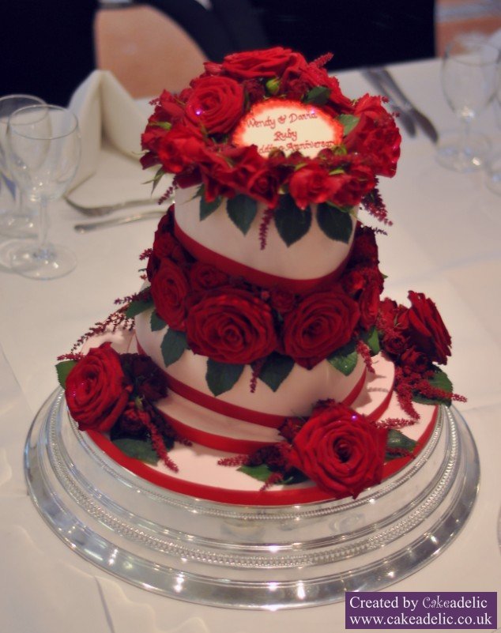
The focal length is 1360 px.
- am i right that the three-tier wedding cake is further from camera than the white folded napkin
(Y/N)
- N
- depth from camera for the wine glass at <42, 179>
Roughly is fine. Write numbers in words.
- Four feet
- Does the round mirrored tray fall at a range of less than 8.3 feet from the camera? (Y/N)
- Y
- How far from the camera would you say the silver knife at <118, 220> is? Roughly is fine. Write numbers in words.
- Five feet
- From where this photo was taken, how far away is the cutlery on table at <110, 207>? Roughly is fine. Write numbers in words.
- Five feet
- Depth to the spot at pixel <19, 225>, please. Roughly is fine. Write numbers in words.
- Five feet
